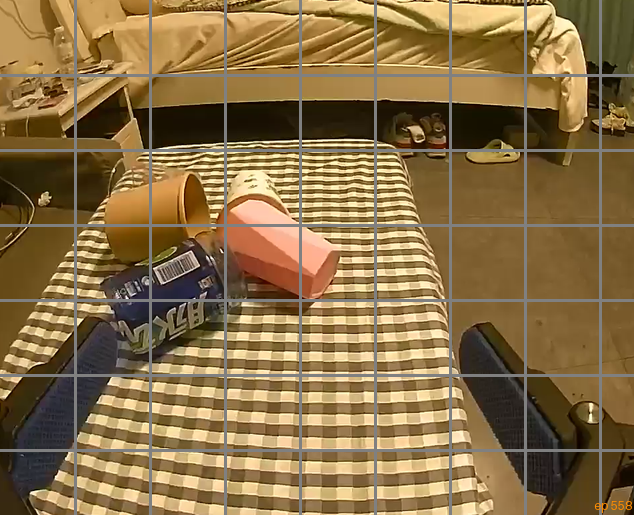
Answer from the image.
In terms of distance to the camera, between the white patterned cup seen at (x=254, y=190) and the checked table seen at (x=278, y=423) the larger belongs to the white patterned cup.
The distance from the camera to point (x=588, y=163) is 60.4 in.
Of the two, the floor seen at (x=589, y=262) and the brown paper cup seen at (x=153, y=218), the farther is the floor.
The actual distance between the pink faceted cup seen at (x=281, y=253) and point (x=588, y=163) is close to 70.3 in.
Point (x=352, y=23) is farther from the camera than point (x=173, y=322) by 37.3 in.
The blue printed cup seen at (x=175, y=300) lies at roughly 11.7 in from the camera.
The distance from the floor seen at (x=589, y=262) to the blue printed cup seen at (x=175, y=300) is 49.3 in.
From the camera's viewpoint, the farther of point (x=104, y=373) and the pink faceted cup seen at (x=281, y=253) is the pink faceted cup seen at (x=281, y=253).
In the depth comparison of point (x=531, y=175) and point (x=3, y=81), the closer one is point (x=3, y=81).
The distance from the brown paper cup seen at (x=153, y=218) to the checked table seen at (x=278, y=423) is 8.2 in.
